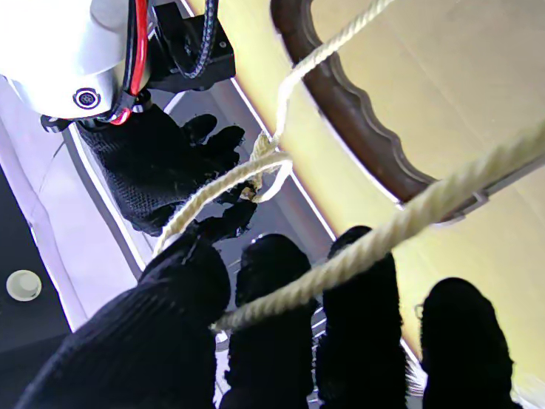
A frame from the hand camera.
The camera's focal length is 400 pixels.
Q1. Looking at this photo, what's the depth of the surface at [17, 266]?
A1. Roughly 227.2 centimetres from the viewpoint.

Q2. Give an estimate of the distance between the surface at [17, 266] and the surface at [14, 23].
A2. Best guess: 255.0 centimetres.

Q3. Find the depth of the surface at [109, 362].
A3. About 6.3 centimetres from the camera.

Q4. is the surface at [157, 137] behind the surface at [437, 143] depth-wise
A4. no

